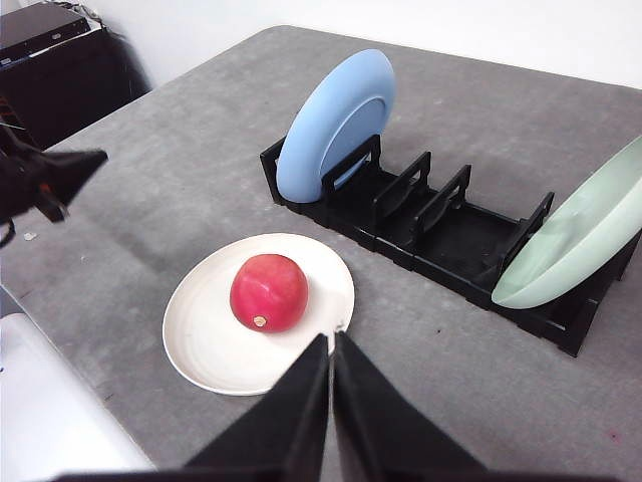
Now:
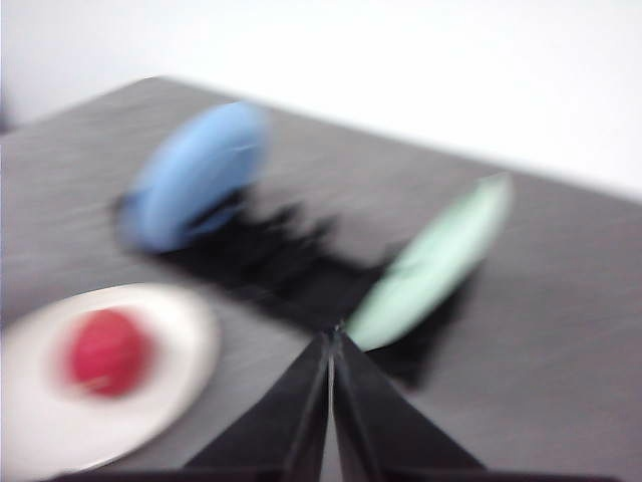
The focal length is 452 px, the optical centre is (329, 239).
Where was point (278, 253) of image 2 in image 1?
[413, 204]
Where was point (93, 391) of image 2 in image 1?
[261, 325]
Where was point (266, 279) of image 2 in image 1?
[402, 230]
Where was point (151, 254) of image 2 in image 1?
[292, 205]
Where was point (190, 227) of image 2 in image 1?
[331, 180]
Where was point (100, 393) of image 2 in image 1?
[266, 328]
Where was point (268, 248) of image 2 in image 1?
[404, 199]
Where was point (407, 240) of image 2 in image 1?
[554, 189]
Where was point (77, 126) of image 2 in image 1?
[218, 80]
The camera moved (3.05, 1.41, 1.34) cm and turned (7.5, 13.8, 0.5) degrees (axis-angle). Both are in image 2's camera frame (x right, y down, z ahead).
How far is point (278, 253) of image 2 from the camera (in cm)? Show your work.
Same point in image 1: (413, 204)
Lens distortion: small
Corrected for the turn = (413, 204) rotated by (-7.5, -13.8, -0.5) degrees = (303, 263)
Parallax in x = 303 − 278 = 25 px
Pixels from centre = 303 − 329 = -26 px
Depth = (focal length × move right − pixels from centre × move ahead) / parallax = (452 × 3.05 − (-26) × 1.34) / 25 = (1378.6 − (-34.84)) / 25 = 1413.44 / 25 = 56.5 cm
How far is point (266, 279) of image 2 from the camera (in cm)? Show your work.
Same point in image 1: (402, 230)
Lens distortion: small
Corrected for the turn = (402, 230) rotated by (-7.5, -13.8, -0.5) degrees = (293, 289)
Parallax in x = 293 − 266 = 27 px
Pixels from centre = 293 − 329 = -36 px
Depth = (focal length × move right − pixels from centre × move ahead) / parallax = (452 × 3.05 − (-36) × 1.34) / 27 = (1378.6 − (-48.24)) / 27 = 1426.84 / 27 = 52.8 cm
